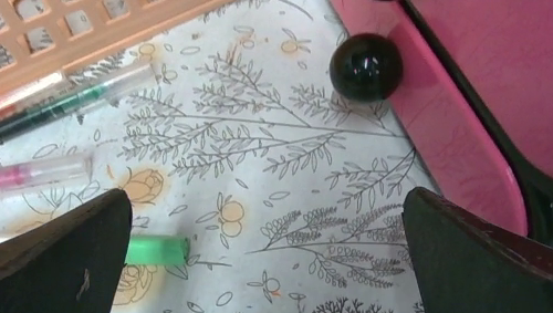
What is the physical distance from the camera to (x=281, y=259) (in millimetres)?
201

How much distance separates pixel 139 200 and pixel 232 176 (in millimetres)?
43

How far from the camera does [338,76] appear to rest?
0.198 metres

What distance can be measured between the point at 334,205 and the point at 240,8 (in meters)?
0.130

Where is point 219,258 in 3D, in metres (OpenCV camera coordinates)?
(-0.024, 0.043, 0.202)

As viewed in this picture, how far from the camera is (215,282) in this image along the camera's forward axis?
7.77 inches

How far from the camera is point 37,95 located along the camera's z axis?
0.242 meters

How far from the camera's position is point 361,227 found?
0.674ft

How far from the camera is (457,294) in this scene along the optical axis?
0.109m

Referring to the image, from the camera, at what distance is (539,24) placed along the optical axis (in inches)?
4.57

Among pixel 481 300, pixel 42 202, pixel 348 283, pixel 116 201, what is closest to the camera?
pixel 481 300

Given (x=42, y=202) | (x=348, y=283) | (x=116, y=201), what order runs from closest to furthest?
1. (x=116, y=201)
2. (x=348, y=283)
3. (x=42, y=202)

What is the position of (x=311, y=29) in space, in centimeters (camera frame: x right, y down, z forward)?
(1.9, -7.0, 26.1)

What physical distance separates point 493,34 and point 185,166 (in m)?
0.143

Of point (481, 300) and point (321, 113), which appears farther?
point (321, 113)

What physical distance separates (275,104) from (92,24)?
10.3 cm

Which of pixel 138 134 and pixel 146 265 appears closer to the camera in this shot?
pixel 146 265

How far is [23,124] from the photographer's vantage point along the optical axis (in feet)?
0.766

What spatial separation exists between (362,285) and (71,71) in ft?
0.603

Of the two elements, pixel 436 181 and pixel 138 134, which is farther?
pixel 138 134

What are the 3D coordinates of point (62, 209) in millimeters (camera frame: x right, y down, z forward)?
(-98, 24, 217)

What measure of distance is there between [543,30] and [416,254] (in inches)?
2.66

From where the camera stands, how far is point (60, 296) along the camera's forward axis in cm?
10.0
